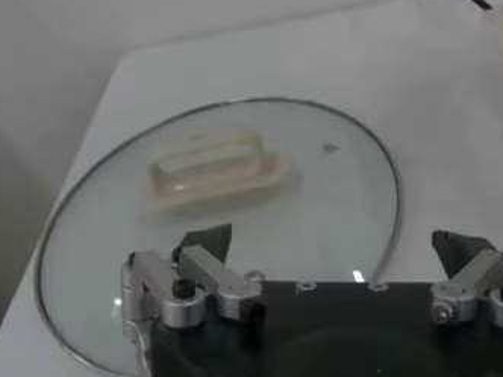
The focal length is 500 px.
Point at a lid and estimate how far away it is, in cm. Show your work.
Location: (271, 165)
Endpoints: (37, 297), (385, 151)
Span in pixels = √((385 − 37)² + (297 − 151)²) = 377 px
True span ≈ 28.2 cm
Distance from the camera = focal length × true span / span in pixels = 500 × 28.2 / 377 = 37.4 cm
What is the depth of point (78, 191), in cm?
43.0
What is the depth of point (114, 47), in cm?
64.9
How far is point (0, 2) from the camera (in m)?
0.596
